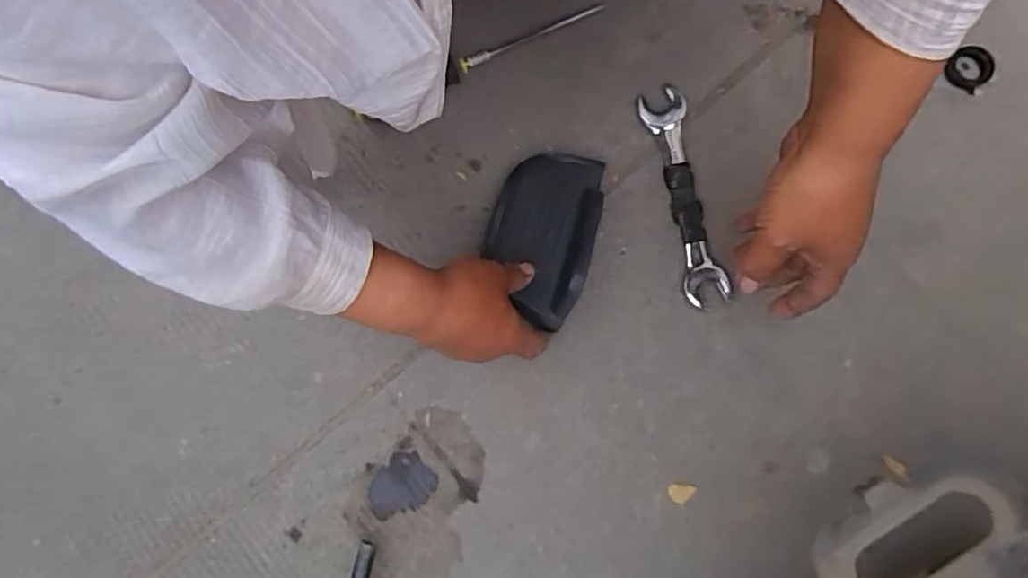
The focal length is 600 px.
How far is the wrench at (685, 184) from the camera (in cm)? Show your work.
Opposite edges: (668, 83), (725, 301)
Actual span parallel to the image plane ≈ 20.3 cm
Span in pixels = √((725 − 668)² + (301 − 83)²) = 225 px
Depth = focal length × actual span / span in pixels = 600 × 20.3 / 225 = 54.1 cm
